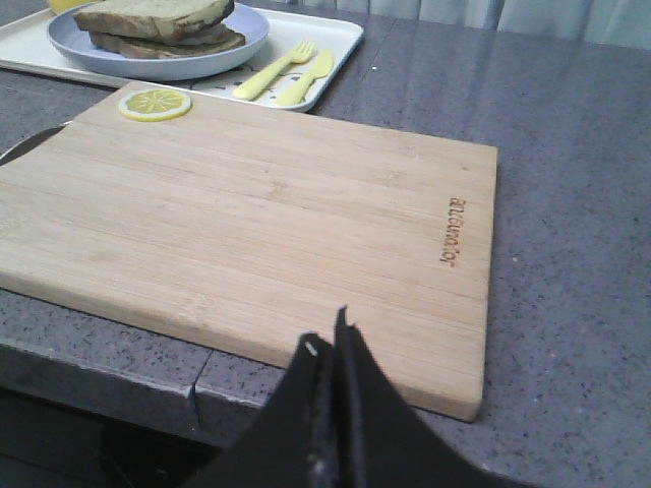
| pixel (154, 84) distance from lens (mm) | 461 |
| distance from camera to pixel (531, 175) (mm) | 404 |
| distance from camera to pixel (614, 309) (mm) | 293 |
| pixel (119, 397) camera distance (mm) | 254 |
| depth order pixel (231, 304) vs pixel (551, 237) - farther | pixel (551, 237) |
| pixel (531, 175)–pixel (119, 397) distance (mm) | 335 |
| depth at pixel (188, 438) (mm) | 271 |
